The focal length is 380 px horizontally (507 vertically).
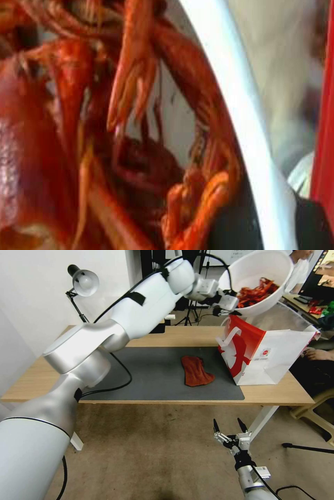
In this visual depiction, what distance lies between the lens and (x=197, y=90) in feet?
0.464

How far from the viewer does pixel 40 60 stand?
14.7cm

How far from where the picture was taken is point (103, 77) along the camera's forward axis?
0.152m

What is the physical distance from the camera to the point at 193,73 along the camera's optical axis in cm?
14.2

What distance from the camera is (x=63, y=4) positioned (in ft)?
0.511

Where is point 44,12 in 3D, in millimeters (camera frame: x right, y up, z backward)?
(-46, 32, -158)

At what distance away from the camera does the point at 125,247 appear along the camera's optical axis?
140mm

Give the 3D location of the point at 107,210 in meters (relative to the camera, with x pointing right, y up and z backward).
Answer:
(-0.021, -0.024, -0.141)

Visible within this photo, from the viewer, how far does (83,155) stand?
14.3cm

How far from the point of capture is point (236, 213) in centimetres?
11.3

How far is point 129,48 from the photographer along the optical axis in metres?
0.141

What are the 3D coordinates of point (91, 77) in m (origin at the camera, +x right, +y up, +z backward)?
(-0.027, 0.013, -0.150)
